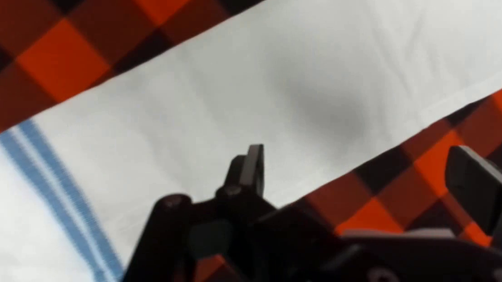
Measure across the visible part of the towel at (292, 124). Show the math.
Real size ~ 14.1 cm
Edges: (237, 15), (323, 184)
Size in pixels = sqrt((323 - 237)**2 + (184 - 15)**2) = 190 px
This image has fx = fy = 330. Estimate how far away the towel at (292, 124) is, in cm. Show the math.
Depth = focal length * real size / size in pixels = 330 * 14.1 / 190 = 24.5 cm
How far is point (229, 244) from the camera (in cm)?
11.5
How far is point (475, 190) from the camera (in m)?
0.137
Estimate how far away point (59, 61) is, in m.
0.218
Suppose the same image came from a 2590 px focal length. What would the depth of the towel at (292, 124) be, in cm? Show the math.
Depth = focal length * real size / size in pixels = 2590 * 14.1 / 190 = 192.2 cm
